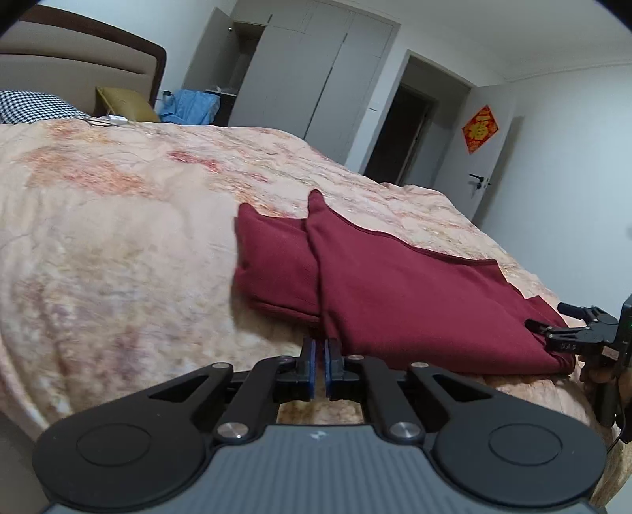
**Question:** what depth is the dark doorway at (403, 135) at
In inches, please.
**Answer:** 167.0 inches

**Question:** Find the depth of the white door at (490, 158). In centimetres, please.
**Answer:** 216.5 centimetres

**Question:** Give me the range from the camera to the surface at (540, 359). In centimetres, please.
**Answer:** 24.5 centimetres

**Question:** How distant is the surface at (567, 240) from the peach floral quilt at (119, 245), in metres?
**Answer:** 2.389 metres

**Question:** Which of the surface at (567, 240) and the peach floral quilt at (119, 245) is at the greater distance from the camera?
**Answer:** the surface at (567, 240)

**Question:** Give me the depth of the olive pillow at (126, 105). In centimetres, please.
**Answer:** 117.2 centimetres

